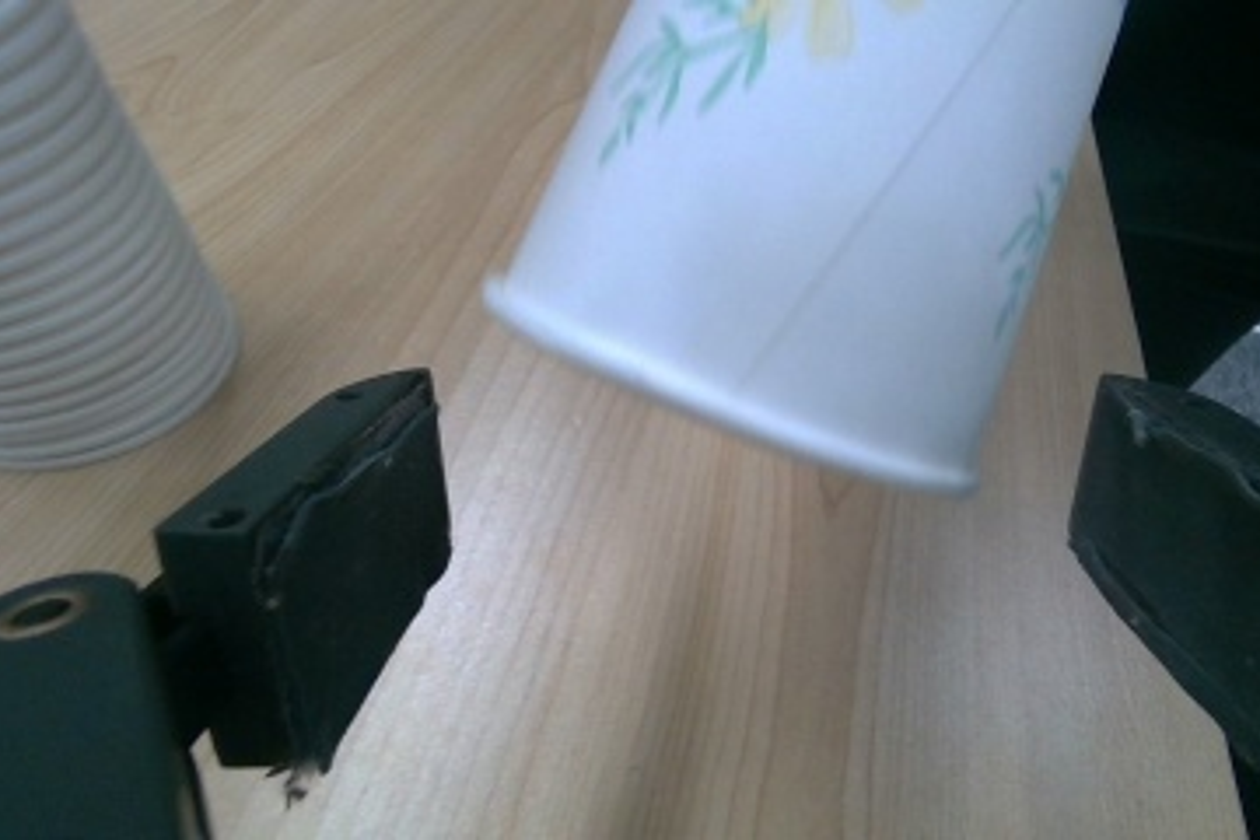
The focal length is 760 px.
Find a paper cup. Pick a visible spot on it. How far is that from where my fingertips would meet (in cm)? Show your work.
Where the fingertips would meet: pixel (781, 433), depth ≈ 11.2 cm
Paper cup: pixel (103, 320), depth ≈ 16.9 cm
Forward = object depth - fingertip depth = 16.9 - 11.2 = 5.7 cm
Right of the fingertips ≈ -14.7 cm
Down from the fingertips ≈ -2.4 cm
Distance = √(forward² + right² + down²) = √(5.7² + (-14.7)² + (-2.4)²) = 15.9 cm
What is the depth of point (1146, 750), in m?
0.176
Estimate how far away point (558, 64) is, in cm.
33.0
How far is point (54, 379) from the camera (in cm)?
16.8
